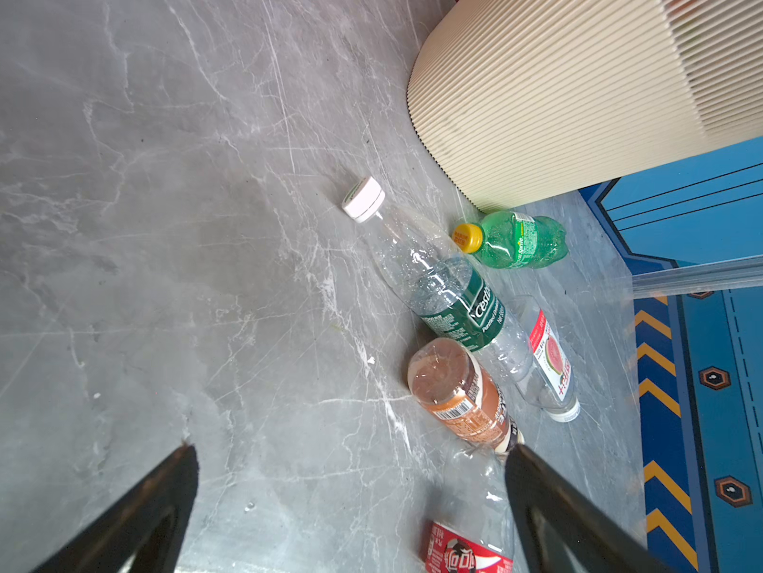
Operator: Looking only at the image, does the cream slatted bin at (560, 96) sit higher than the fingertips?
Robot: Yes
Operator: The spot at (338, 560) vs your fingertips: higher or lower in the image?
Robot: Lower
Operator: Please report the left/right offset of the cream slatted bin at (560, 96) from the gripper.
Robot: Right by 17.4cm
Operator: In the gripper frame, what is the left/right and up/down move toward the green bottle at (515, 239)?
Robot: Right by 18.4cm, then down by 3.3cm
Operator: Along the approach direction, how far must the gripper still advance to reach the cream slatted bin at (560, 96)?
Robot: About 23.6cm
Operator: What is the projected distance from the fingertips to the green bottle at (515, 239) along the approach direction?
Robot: About 27.3cm
